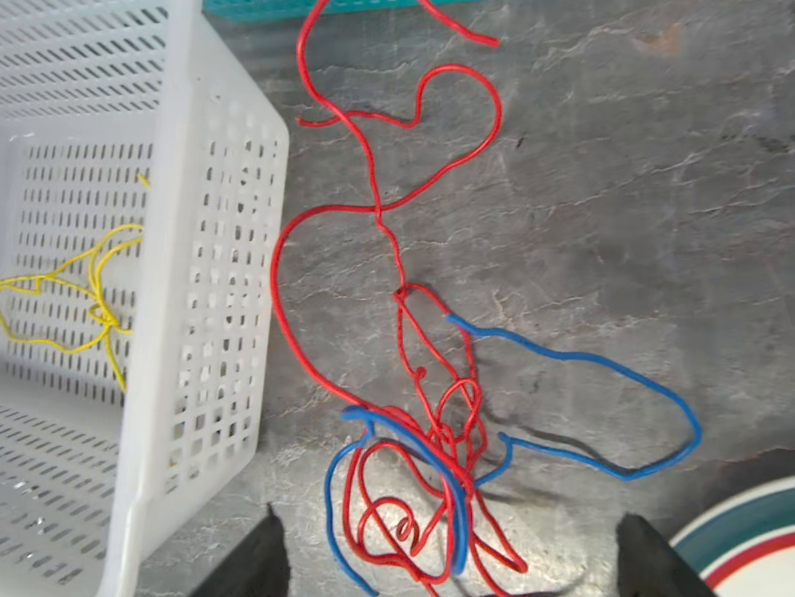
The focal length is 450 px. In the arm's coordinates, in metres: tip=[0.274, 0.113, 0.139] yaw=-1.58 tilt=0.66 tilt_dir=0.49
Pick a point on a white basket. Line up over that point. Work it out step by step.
White basket: pixel (24, 73)
Where the gripper would land: (539, 426)
Gap right in the picture ≈ -0.304 m
Gap up in the picture ≈ 0.191 m
Picture right, in the arm's axes = (cos(yaw), sin(yaw)) = (cos(-1.58), sin(-1.58)) = (-0.009, -1.000)
Picture up, in the arm's axes = (-sin(yaw), cos(yaw)) = (1.000, -0.009)
Move = gap right × picture right + gap up × picture up = -0.304 × (-0.009, -1.000) + 0.191 × (1.000, -0.009) = (0.194, 0.302) m
Goal = tip + move = (0.274, 0.113) + (0.194, 0.302) = (0.468, 0.415) m
Length of the move = √(0.194² + 0.302²) = 0.359 m
Lined up before moving (within 0.02 m)? 0.359 ≥ 0.02, so no
